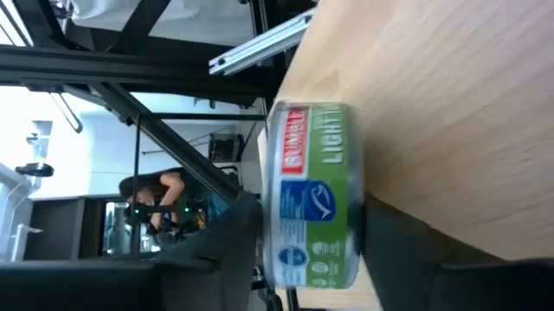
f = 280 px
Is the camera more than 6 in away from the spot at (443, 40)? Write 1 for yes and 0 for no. 0
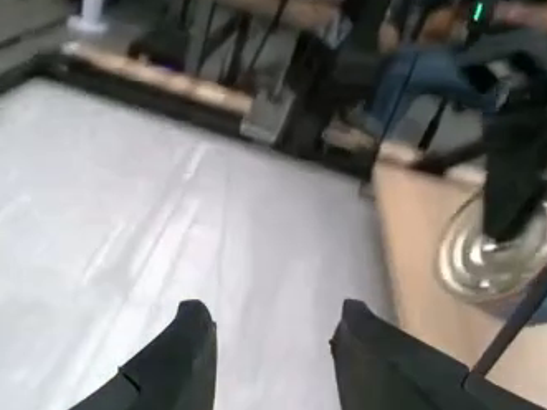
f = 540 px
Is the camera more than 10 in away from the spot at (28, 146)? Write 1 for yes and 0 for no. 1
